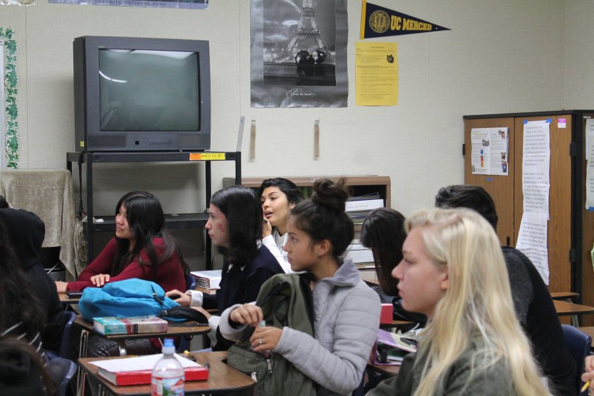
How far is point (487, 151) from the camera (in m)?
5.293
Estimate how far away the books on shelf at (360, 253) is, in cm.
487.5
